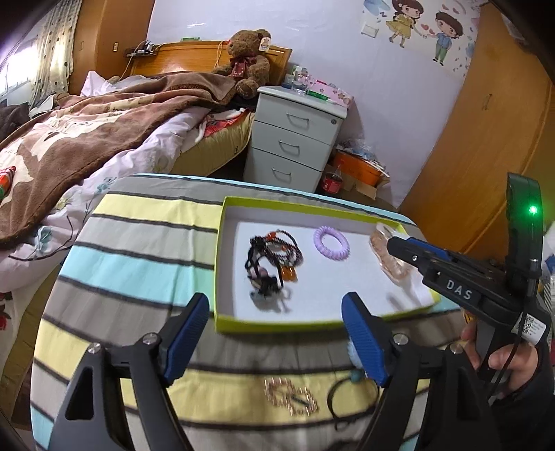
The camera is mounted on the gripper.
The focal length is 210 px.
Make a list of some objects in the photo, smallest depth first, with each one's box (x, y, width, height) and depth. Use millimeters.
purple spiral hair tie: [313, 226, 37, 35], 263 mm
gray drawer cabinet: [244, 87, 103, 105], 885 mm
pink tissue box: [309, 80, 45, 29], 937 mm
orange box: [333, 151, 49, 36], 1105 mm

